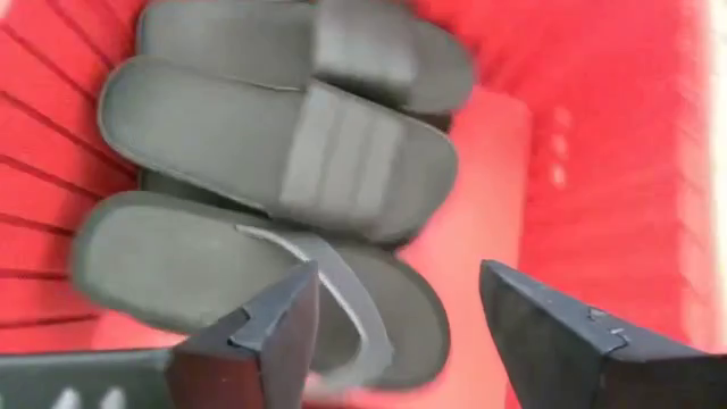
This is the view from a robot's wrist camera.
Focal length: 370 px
Looking at the point at (324, 138) and the flip-flop @ (217, 267), what sits nearer the lens is the flip-flop @ (217, 267).
The nearer to the camera, of the point at (693, 126) and the point at (274, 378), is the point at (274, 378).
The point at (157, 370) sits 0.035m from the camera.
In camera coordinates, the point at (139, 80) has a depth of 0.286m.
From the viewpoint of this photo, the point at (293, 219) is 0.294m away.
The camera's distance to the point at (50, 188) comes out to 0.233m.
